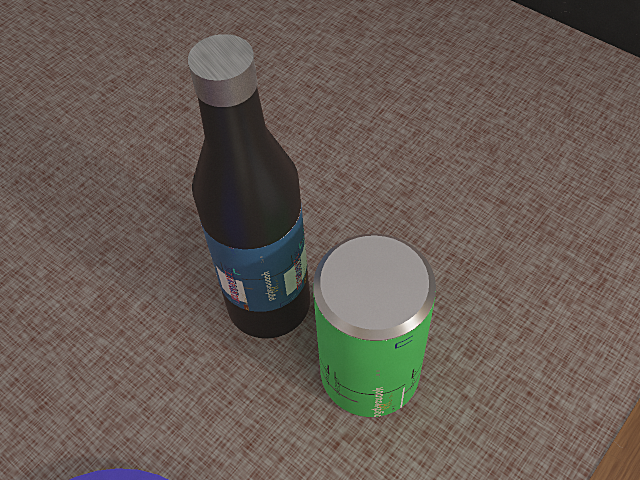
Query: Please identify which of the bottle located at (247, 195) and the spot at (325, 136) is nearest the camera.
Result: The bottle located at (247, 195)
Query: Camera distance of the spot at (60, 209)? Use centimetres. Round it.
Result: 58cm
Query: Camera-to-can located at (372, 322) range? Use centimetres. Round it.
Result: 38cm
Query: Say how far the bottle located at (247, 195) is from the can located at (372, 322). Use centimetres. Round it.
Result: 9cm
